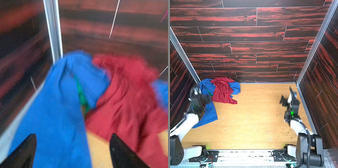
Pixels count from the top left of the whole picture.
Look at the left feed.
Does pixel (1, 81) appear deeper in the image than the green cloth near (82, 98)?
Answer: No.
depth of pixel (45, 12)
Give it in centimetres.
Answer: 32.2 cm, roughly.
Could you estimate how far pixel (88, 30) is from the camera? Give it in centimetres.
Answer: It's roughly 36.1 cm from the lens.
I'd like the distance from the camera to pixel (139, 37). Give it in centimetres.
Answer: Looks like 34.0 cm.
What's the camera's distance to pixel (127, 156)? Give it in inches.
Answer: The camera is 2.8 in from pixel (127, 156).
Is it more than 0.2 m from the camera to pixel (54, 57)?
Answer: Yes.
